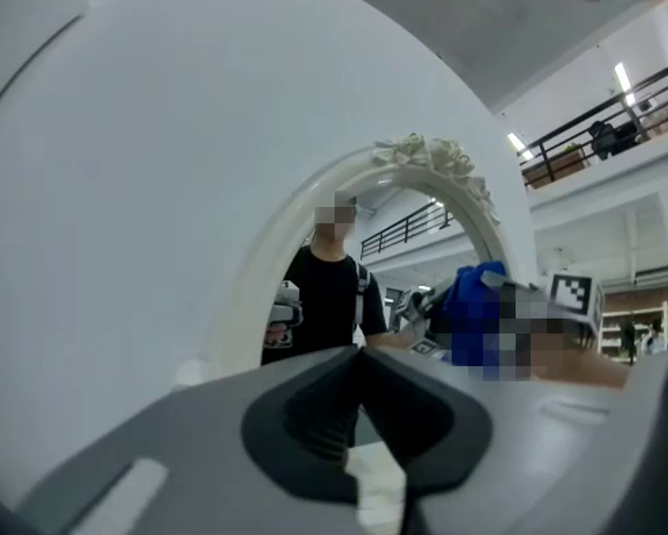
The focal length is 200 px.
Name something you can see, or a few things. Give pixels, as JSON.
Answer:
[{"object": "mirror", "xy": [369, 263]}]

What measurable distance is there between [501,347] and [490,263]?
0.530 feet

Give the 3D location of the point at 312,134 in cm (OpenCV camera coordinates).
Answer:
(-3.4, -18.3, 25.0)

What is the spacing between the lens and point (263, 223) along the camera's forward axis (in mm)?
219

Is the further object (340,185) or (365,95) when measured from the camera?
(365,95)

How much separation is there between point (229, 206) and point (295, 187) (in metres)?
0.080

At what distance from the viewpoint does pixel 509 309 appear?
0.237m

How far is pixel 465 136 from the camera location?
418 millimetres

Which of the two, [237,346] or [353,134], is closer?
[237,346]

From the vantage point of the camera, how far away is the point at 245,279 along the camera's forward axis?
0.645ft

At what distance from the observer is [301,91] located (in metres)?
0.262

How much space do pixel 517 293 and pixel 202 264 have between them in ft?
1.338

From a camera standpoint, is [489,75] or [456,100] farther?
[489,75]

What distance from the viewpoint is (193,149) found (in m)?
0.209

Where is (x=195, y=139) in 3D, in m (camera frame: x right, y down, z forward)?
(-0.183, -0.158, 0.210)

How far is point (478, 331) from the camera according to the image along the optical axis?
0.280 meters

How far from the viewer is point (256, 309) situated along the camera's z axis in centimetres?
19.9
